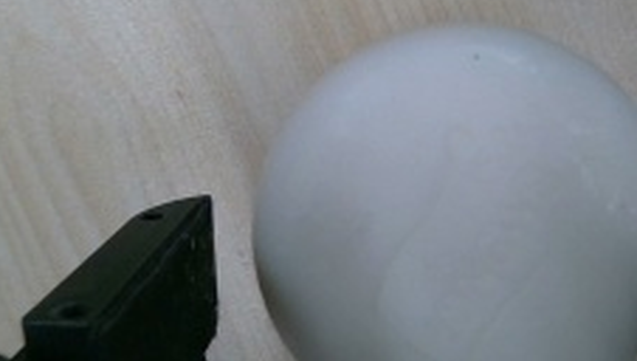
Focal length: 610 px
**Question:** What depth does the camera see the white ball at (466, 232) at in inches?
**Answer:** 3.5

**Question:** What depth does the camera see pixel (381, 272) at in inches?
**Answer:** 3.6

**Question:** What depth does the camera see pixel (139, 322) at in inches?
**Answer:** 2.8

**Question:** What depth does the camera see pixel (418, 150) at in inches?
**Answer:** 3.5

**Question:** What depth does the camera see pixel (542, 26) at in inches?
**Answer:** 4.6

**Question:** What depth does the camera see pixel (438, 9) at in inches?
**Answer:** 4.7

